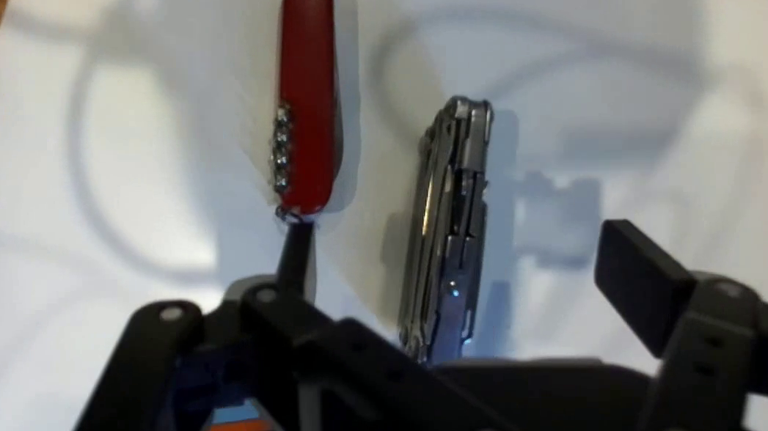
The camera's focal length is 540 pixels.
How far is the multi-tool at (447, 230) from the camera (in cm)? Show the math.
True size ≈ 2.9 cm
Edge pixels: (411, 226), (484, 235)
Apparent size = sqrt((484 - 411)^2 + (235 - 226)^2) = 74 px
Depth = focal length * true size / apparent size = 540 * 2.9 / 74 = 21.2 cm
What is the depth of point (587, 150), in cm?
22.8
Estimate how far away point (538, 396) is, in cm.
8.8
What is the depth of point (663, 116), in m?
0.233
